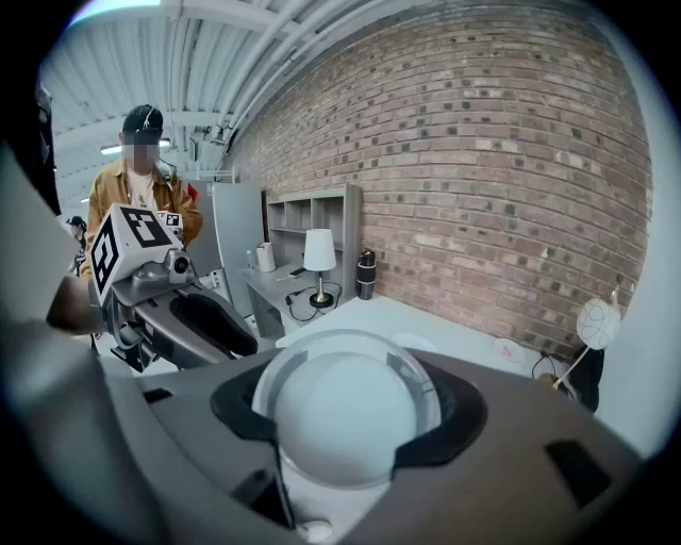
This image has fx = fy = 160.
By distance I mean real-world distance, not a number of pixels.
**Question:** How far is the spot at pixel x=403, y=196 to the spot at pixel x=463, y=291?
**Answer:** They're about 501 mm apart.

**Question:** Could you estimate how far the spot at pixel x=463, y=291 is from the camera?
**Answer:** It's 601 mm away.

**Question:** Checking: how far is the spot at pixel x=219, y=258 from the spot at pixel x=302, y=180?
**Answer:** approx 1122 mm

